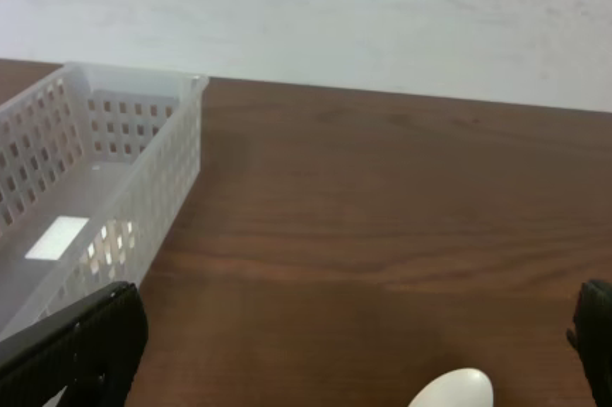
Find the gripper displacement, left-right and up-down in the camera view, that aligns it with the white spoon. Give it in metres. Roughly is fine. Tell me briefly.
That's 0.06 meters right and 0.15 meters down.
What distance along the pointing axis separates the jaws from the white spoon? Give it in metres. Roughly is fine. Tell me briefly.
About 0.10 meters.
